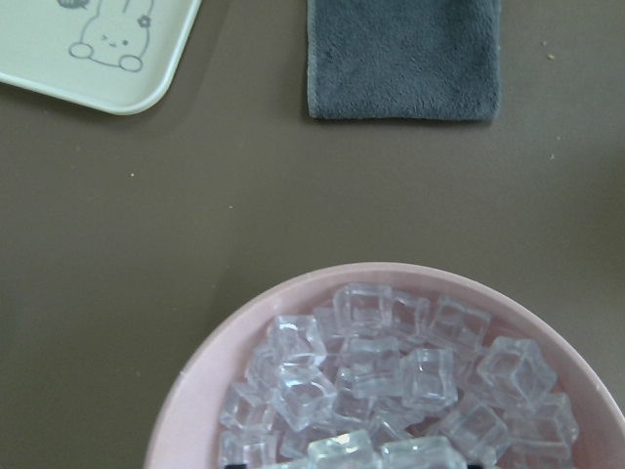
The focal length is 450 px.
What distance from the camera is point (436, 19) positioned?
0.300 m

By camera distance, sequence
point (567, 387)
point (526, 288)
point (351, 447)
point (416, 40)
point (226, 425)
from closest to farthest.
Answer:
1. point (567, 387)
2. point (351, 447)
3. point (226, 425)
4. point (526, 288)
5. point (416, 40)

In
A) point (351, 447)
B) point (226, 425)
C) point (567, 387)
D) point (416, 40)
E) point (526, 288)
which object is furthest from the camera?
point (416, 40)

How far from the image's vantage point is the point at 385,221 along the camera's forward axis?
29.4cm

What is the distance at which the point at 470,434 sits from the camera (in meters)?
0.210

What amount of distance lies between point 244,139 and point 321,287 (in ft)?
0.488

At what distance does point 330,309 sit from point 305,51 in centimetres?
19.2

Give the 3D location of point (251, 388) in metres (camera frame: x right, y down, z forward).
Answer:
(-0.032, 0.081, 0.235)

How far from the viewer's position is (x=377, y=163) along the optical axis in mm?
300

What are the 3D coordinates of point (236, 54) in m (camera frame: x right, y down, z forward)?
(-0.055, -0.128, 0.324)

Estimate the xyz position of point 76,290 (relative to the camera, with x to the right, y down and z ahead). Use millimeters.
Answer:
(-162, 39, 308)

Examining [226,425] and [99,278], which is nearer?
[226,425]

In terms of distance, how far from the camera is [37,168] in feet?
1.068

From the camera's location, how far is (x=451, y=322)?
0.207m

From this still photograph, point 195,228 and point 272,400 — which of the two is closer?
point 272,400

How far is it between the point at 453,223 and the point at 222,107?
0.580 feet

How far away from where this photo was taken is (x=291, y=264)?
0.971ft

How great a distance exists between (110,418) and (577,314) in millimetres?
300

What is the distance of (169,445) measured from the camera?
0.648 feet

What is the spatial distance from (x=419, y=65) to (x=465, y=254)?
12.6 cm

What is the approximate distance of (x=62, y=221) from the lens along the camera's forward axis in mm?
317

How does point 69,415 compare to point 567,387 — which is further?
point 69,415

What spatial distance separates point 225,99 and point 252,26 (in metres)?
0.057
